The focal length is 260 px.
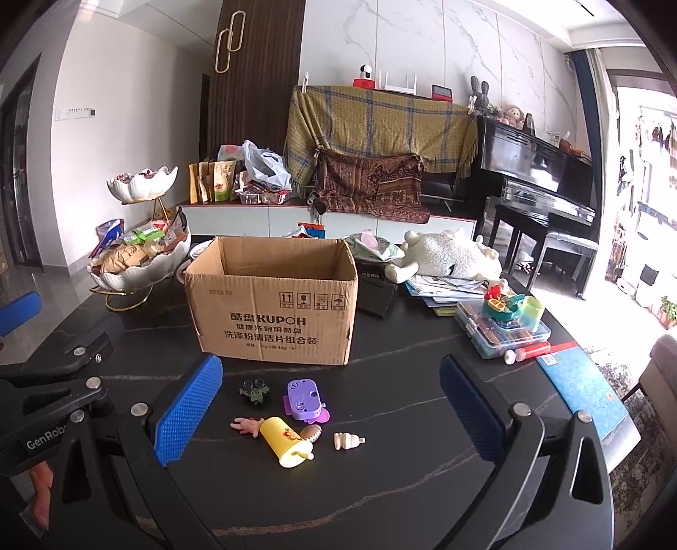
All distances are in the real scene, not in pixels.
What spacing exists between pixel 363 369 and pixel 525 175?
1.979 meters

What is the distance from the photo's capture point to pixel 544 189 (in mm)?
1219

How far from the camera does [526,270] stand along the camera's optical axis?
1.741m

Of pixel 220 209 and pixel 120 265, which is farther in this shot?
pixel 220 209

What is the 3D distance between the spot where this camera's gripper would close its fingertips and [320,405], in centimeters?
20.7

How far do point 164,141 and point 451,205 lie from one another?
327.4 centimetres

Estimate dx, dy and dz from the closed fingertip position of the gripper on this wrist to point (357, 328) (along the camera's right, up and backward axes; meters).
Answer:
(0.048, -0.062, -0.348)

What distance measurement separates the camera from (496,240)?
1.973 meters

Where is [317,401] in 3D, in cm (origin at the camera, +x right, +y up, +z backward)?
(-1.8, -15.8, -30.0)

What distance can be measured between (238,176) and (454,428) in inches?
64.23

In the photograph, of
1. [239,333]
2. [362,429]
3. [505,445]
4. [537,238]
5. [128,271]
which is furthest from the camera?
[537,238]

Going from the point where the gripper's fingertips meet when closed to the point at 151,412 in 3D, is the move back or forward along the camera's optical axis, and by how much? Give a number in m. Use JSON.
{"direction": "back", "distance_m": 0.067}

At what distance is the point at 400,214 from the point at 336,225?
15.36 inches

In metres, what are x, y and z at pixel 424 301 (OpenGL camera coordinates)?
(0.213, -0.061, -0.570)

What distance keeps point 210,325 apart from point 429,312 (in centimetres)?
43.2

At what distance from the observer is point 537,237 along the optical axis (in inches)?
54.52

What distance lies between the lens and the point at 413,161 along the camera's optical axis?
152.4 centimetres

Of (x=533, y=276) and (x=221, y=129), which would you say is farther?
(x=221, y=129)

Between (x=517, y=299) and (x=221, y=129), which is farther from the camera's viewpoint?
(x=221, y=129)

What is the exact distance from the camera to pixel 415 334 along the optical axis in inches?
18.27

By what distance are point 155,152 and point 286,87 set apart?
6.522 feet

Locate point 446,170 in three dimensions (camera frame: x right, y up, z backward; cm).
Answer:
(78.3, 71.3, -154.6)

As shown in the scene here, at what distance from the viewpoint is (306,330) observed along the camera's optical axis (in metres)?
0.348

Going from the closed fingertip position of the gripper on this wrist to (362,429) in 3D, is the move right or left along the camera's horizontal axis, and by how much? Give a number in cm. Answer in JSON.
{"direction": "right", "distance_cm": 3.9}

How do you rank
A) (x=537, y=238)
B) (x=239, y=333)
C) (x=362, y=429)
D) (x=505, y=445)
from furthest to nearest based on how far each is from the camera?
(x=537, y=238), (x=239, y=333), (x=362, y=429), (x=505, y=445)

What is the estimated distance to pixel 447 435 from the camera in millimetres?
272

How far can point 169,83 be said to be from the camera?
2094 mm
